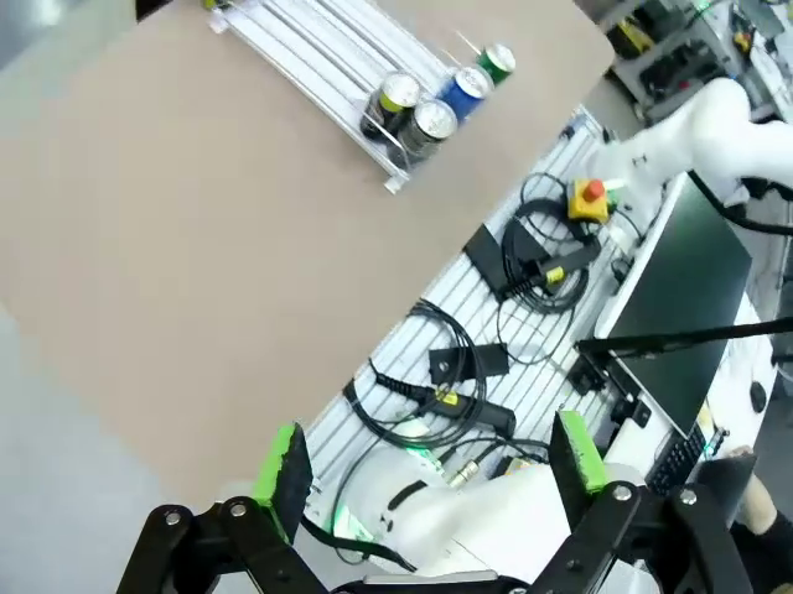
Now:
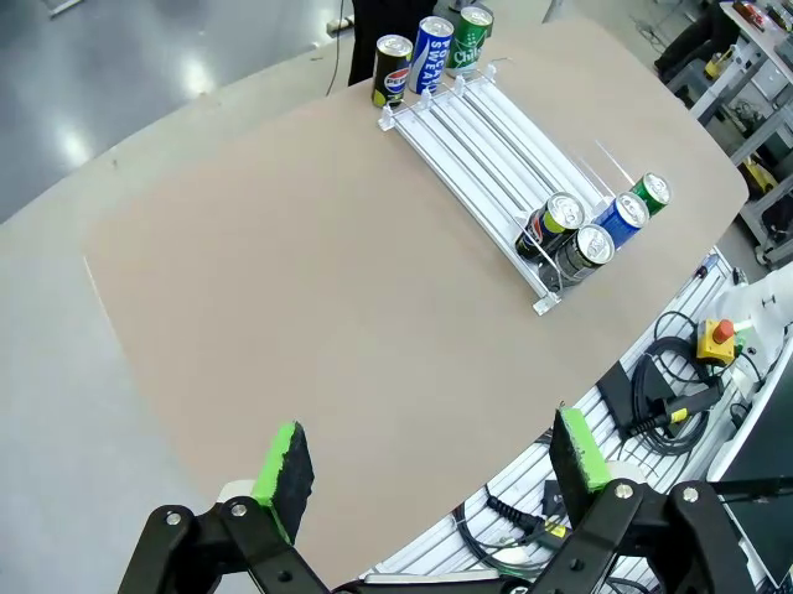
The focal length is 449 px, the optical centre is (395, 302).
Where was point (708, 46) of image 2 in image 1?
out of view
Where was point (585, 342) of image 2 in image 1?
[442, 213]
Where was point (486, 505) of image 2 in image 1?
[375, 383]
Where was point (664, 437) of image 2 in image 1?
[544, 296]
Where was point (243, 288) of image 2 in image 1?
[98, 223]
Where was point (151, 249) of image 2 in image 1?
[9, 208]
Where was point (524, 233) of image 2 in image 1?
[364, 115]
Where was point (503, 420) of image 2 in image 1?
[368, 301]
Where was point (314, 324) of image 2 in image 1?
[169, 243]
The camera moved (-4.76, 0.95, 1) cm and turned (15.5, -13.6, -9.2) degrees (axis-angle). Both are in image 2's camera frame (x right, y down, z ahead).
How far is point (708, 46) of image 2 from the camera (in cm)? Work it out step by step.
Match in image 1: out of view, so can't triangulate
Depth ≈ 180.9 cm
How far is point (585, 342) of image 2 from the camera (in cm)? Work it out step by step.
Match in image 1: (442, 213)
Lens distortion: too large to triangulate
Depth ≈ 59.3 cm
